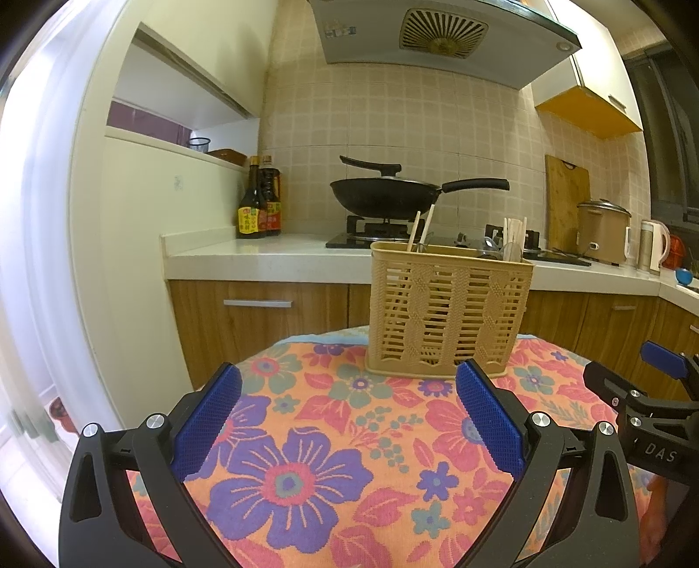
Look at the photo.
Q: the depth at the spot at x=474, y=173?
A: approximately 96.1 cm
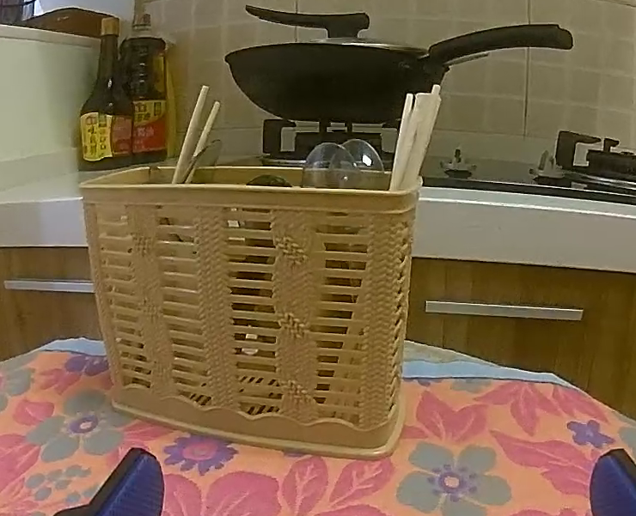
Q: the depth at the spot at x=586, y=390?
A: approximately 46.5 cm
